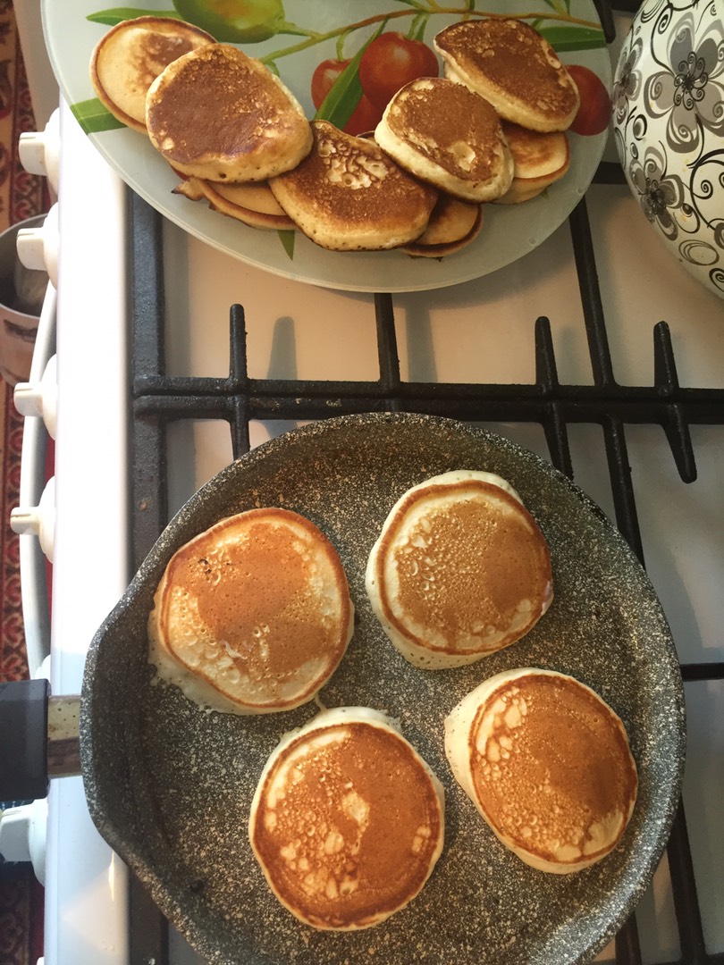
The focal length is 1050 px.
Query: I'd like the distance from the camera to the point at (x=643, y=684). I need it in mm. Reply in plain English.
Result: Roughly 483 millimetres.
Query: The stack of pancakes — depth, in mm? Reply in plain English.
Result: About 501 millimetres.
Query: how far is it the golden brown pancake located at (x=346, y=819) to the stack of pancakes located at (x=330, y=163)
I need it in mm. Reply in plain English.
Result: Around 301 millimetres.
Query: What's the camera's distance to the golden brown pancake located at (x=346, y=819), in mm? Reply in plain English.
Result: Close to 439 millimetres.
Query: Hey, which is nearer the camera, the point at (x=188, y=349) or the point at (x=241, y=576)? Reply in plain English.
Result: The point at (x=241, y=576) sits closer.
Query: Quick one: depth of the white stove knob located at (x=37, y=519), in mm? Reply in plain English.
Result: Estimated at 510 millimetres.
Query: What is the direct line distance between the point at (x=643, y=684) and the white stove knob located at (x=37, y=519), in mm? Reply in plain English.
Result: About 299 millimetres.
